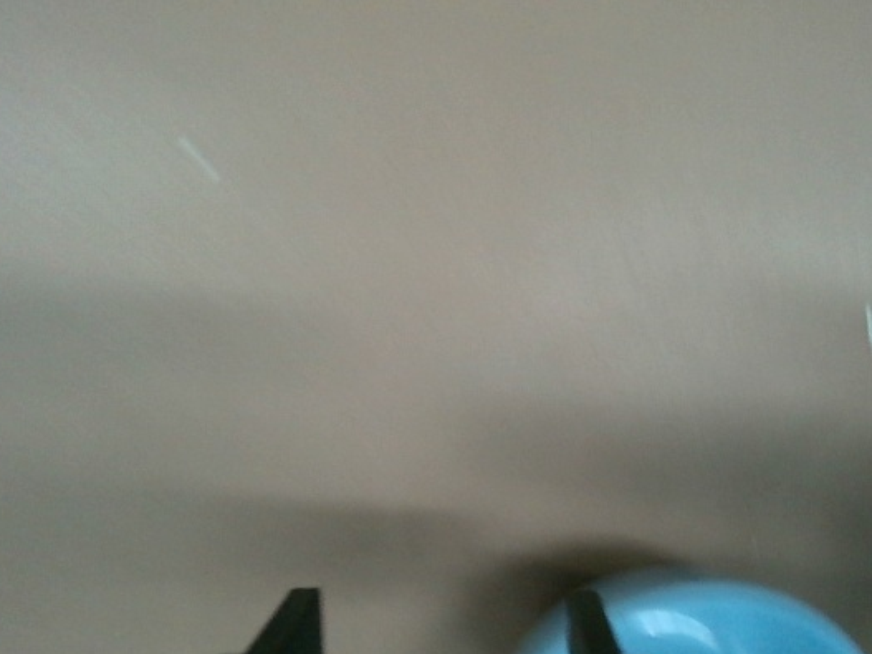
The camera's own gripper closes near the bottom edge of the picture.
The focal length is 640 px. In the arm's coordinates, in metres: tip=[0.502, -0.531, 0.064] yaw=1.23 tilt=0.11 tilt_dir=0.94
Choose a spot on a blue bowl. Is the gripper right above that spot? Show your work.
Blue bowl: at (737, 636)
Going straight down, the gripper lands at: (435, 553)
Error right in the image ≈ 0.105 m
Error up in the image ≈ -0.029 m
Image right, in the arm's axes = (cos(yaw), sin(yaw)) = (cos(1.23), sin(1.23)) = (0.334, 0.942)
Image up, in the arm's axes = (-sin(yaw), cos(yaw)) = (-0.942, 0.334)
Move = error right × image right + error up × image up = 0.105 × (0.334, 0.942) + (-0.029) × (-0.942, 0.334) = (0.062, 0.089) m
Target = tip + move = (0.502, -0.531) + (0.062, 0.089) = (0.564, -0.442) m
Distance to move = √(0.062² + 0.089²) = 0.108 m
Lined up (within 0.02 m)? 0.108 ≥ 0.02, so no
